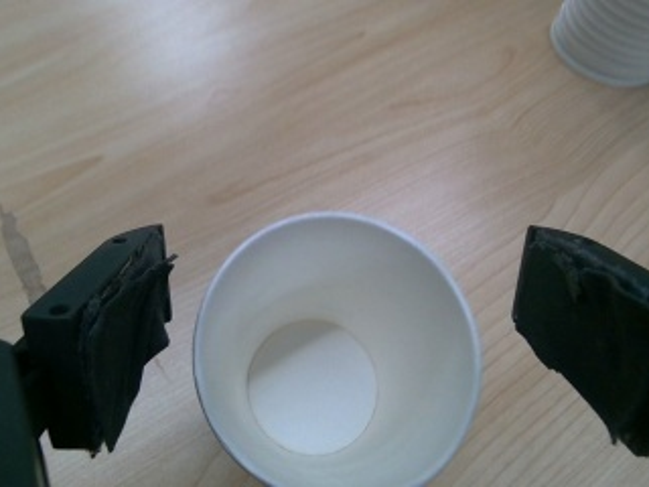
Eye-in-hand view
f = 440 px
Between pixel (595, 65) and the single cup at (335, 345), what's closest to the camera?

The closer one is the single cup at (335, 345).

Pixel (512, 74) vs pixel (272, 398): is the first one nearer the camera? (Y/N)

N

What's the depth of pixel (609, 149) in this frame (inches)?

Depth: 10.0 in.

what depth is pixel (284, 128) at
(in inches)

About 9.4 in.

Pixel (203, 451) vs pixel (372, 76), which is nearer the lens?

Pixel (203, 451) sits closer.

how far away is the single cup at (335, 345) from pixel (272, 398)
(in inches)

About 1.3 in.

